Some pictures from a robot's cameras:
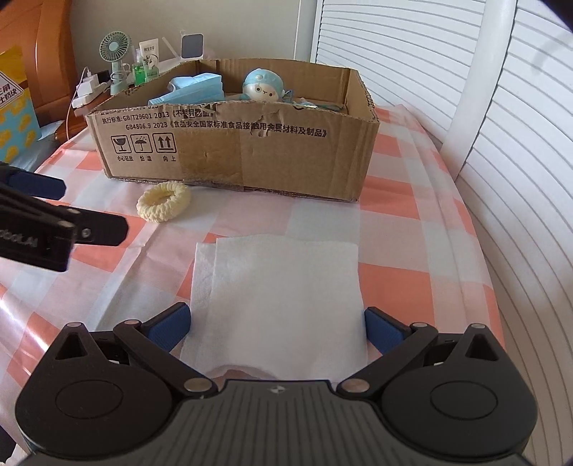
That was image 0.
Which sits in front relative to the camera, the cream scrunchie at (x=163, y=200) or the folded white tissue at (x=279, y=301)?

the folded white tissue

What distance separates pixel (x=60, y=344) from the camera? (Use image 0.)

60 mm

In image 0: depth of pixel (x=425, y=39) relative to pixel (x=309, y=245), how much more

148 mm

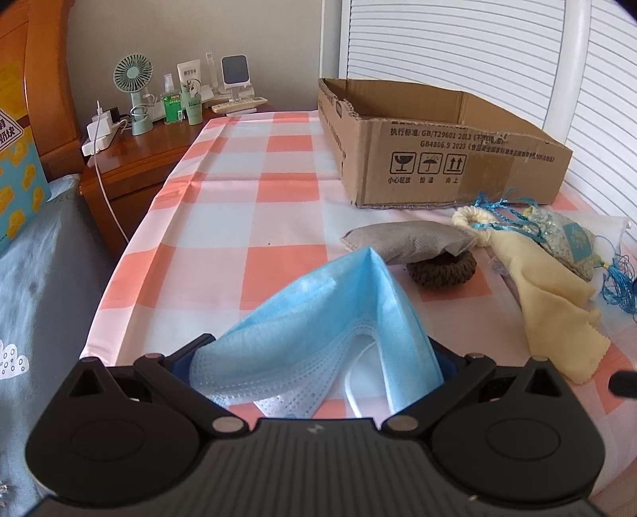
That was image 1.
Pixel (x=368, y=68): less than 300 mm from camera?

no

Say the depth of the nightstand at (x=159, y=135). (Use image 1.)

559 mm

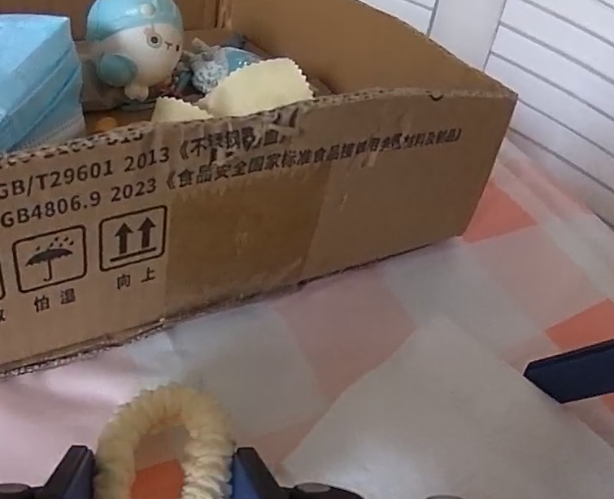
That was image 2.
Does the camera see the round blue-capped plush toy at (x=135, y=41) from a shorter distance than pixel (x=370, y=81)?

yes

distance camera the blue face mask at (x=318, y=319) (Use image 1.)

115 mm

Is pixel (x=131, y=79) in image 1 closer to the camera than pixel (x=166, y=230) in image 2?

no

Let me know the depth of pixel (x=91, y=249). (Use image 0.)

179 mm

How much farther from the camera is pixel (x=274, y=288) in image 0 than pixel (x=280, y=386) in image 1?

35 mm

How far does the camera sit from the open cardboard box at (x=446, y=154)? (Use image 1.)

212 mm

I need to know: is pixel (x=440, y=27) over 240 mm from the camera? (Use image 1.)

yes

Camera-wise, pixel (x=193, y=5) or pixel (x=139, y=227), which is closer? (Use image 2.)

pixel (x=139, y=227)

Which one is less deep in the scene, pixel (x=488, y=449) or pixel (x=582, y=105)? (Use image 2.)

pixel (x=488, y=449)

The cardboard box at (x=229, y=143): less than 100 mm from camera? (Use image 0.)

no

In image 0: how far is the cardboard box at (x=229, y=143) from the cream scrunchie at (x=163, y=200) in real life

72 mm

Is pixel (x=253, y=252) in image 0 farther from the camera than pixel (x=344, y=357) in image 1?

yes

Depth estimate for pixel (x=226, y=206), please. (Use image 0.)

215 mm

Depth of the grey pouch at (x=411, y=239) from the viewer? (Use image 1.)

168 mm

